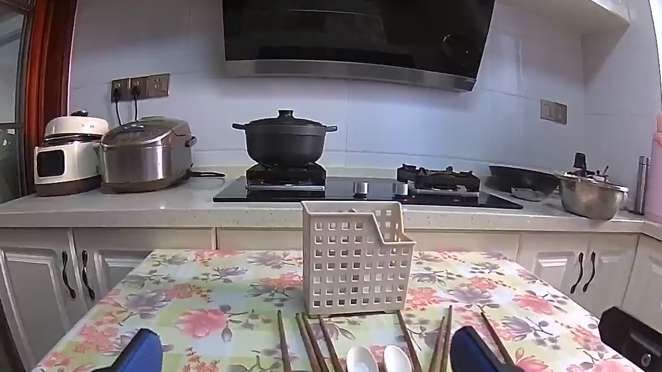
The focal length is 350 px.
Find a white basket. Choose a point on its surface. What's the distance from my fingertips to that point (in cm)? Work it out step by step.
Where the fingertips would meet: at (305, 325), depth ≈ 13.1 cm
White basket: at (356, 246), depth ≈ 44.8 cm
Ahead = object depth - fingertip depth = 44.8 - 13.1 = 31.7 cm
Right of the fingertips ≈ 6.5 cm
Down from the fingertips ≈ -1.9 cm
Distance = √(ahead² + right² + down²) = √(31.7² + 6.5² + (-1.9)²) = 32.4 cm
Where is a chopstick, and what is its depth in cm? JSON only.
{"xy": [331, 347], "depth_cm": 39.9}
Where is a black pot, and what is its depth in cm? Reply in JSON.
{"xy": [290, 141], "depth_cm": 89.9}
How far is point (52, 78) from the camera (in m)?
1.071
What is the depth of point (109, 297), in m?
0.502
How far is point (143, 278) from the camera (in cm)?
58.5
